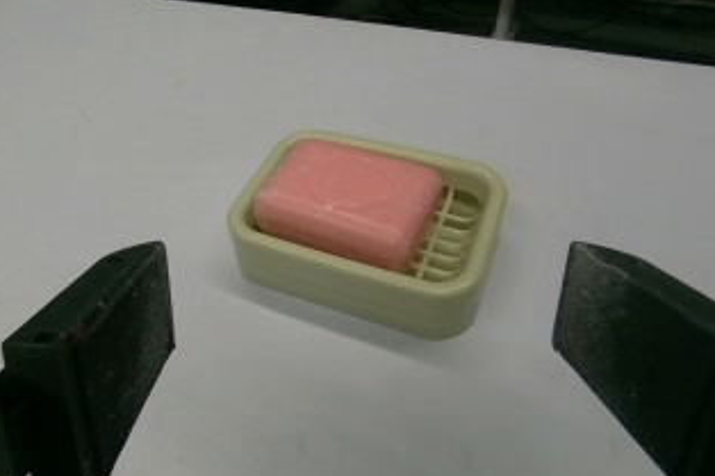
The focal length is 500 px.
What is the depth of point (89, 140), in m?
0.342
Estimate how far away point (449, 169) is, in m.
0.246
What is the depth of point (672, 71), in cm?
32.6
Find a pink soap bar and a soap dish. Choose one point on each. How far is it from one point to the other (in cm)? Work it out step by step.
Pink soap bar: at (349, 199), depth ≈ 22.1 cm
Soap dish: at (422, 301), depth ≈ 20.5 cm
Difference in the image plane ≈ 5.3 cm
Depth difference = 22.1 - 20.5 = 1.6 cm
Distance = √(difference in the image plane² + depth difference²) = √(5.3² + 1.6²) = 5.5 cm
